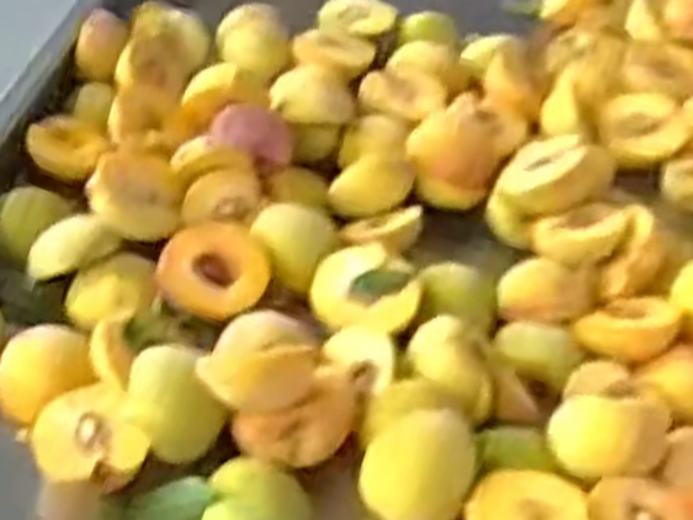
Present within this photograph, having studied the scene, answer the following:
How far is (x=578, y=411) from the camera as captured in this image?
25.40 inches

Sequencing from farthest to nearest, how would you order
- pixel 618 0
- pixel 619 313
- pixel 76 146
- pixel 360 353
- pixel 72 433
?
1. pixel 618 0
2. pixel 76 146
3. pixel 619 313
4. pixel 360 353
5. pixel 72 433

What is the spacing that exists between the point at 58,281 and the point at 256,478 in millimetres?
223

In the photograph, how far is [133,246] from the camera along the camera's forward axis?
2.540 ft

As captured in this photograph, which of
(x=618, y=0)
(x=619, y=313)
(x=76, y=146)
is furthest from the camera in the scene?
(x=618, y=0)

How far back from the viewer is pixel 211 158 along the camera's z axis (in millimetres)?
801

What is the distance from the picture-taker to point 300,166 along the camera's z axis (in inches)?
34.38

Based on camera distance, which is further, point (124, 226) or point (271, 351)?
point (124, 226)

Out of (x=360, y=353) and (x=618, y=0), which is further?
(x=618, y=0)

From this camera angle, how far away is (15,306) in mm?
779

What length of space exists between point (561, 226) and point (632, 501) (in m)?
0.22

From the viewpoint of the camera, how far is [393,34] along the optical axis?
1012 mm

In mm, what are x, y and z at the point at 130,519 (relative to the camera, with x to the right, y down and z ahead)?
(-121, 146, 620)

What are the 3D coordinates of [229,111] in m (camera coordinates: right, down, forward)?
(-0.086, -0.108, 0.815)

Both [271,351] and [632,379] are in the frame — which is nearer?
[271,351]

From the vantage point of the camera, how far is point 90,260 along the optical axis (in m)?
0.75

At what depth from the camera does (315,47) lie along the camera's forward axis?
0.97 metres

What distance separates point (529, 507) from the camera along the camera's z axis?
2.000 ft

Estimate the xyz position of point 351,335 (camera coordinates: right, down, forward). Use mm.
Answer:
(2, 47, 694)

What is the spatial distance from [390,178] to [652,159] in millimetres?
223

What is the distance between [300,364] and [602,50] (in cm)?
49.8

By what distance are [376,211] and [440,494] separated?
25.8 cm

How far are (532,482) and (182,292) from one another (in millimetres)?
253
